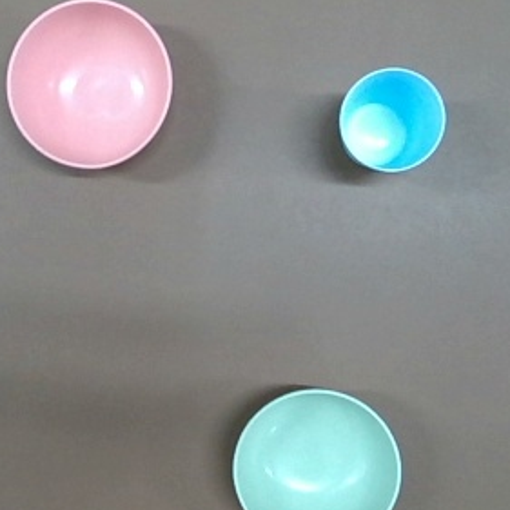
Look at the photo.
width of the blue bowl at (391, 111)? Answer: Around 0.084 meters across.
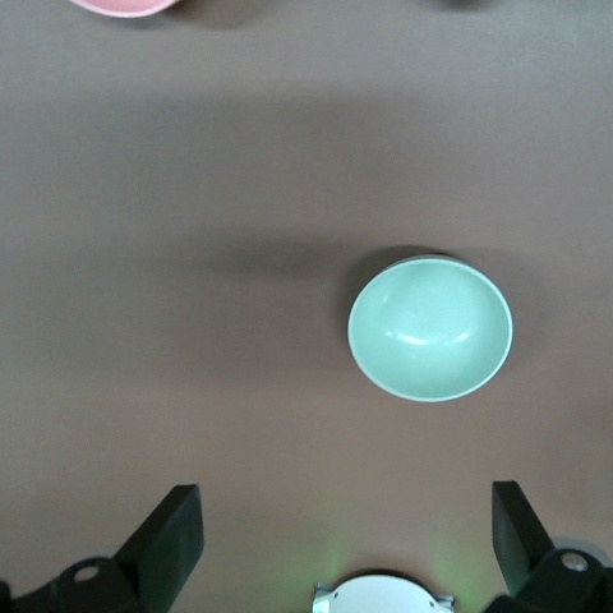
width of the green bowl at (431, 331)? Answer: Around 0.133 meters across.
